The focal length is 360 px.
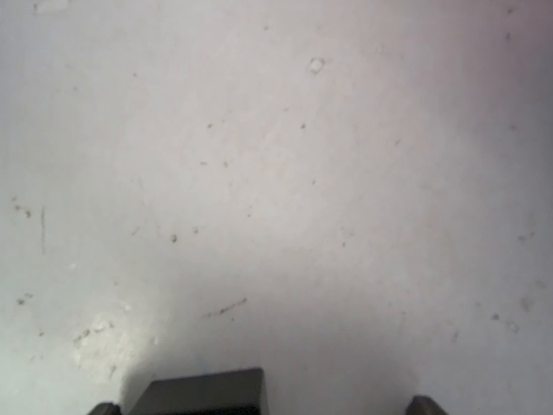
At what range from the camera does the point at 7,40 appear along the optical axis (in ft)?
0.32

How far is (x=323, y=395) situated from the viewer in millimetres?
99

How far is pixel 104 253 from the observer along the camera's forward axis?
0.10 meters

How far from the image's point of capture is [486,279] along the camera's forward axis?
0.327 ft

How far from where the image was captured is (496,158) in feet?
0.33

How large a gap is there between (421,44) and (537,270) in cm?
6.4

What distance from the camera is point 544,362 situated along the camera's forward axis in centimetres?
10.0

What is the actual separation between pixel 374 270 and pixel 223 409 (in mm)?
50

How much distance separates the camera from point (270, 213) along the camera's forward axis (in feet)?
0.33

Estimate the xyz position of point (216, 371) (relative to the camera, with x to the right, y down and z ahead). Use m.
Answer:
(-0.017, 0.042, 0.099)

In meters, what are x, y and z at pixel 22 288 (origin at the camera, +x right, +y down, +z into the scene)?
(-0.071, 0.021, 0.098)

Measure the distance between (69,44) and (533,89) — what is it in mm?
126

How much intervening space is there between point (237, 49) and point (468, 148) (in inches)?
2.61

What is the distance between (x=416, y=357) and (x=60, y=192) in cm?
10.6

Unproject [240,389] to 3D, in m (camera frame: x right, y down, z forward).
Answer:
(-0.009, 0.042, 0.088)

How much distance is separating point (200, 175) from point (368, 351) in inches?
2.50

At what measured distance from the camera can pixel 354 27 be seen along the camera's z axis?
3.93 inches

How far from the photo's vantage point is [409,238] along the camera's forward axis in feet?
0.33
